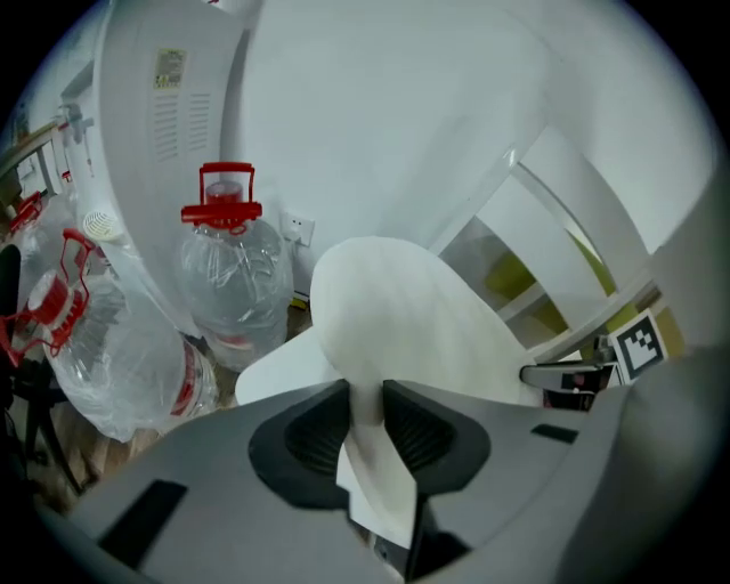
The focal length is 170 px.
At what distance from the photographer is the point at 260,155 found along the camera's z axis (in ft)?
1.024

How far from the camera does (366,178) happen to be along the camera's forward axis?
34.7cm

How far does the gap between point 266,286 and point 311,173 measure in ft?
0.914

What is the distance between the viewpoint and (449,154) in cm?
28.3

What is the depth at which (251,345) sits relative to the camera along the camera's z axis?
0.366m

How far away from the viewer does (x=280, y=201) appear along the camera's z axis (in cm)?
40.0

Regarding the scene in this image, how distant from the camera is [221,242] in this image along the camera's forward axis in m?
0.224

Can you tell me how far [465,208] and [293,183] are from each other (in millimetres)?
393

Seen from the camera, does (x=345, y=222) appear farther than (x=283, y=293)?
Yes

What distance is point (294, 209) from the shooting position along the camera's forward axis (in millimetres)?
416

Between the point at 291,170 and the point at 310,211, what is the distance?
0.114m

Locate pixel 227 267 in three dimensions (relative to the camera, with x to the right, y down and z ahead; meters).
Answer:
(-0.230, -0.043, 0.242)

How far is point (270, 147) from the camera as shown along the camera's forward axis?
30.0 centimetres

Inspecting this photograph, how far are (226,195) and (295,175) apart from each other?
20.6 cm

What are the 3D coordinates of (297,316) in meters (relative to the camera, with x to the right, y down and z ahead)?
(-0.282, 0.098, 0.681)

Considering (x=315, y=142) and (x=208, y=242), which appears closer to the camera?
(x=208, y=242)

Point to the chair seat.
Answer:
(274, 358)

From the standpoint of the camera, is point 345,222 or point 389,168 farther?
point 345,222
